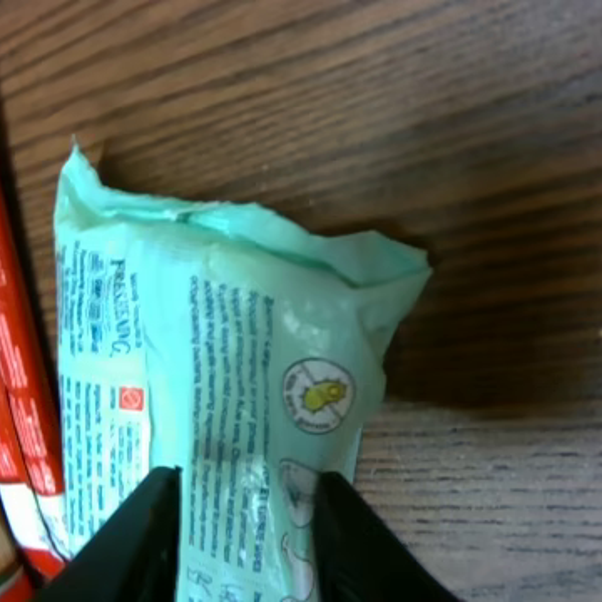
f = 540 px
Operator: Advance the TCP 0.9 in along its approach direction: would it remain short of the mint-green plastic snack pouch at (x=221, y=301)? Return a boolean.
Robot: False
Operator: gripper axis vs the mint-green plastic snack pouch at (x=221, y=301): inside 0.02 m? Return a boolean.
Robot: False
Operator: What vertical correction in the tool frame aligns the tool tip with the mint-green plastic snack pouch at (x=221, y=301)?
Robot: Up 1.3 in
